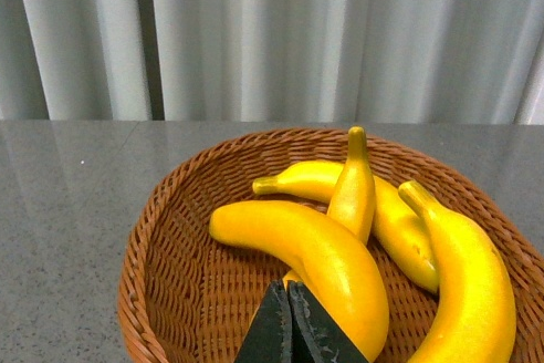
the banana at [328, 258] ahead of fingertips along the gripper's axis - 12.1 cm
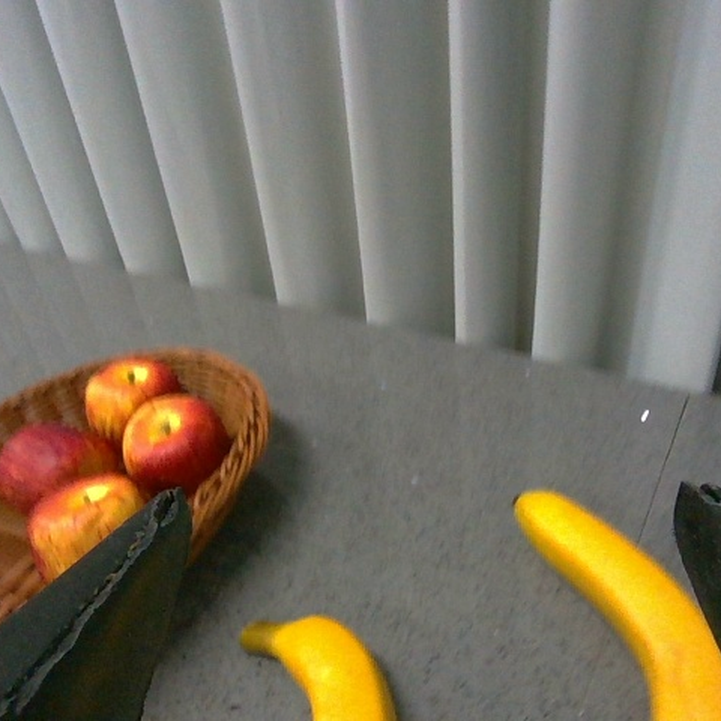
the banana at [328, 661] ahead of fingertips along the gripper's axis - 10.7 cm
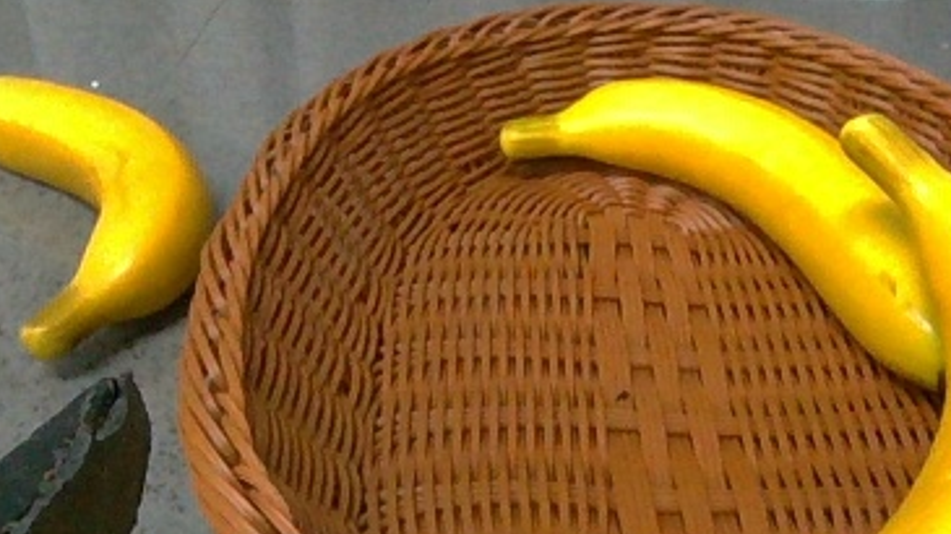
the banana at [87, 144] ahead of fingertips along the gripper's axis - 26.8 cm
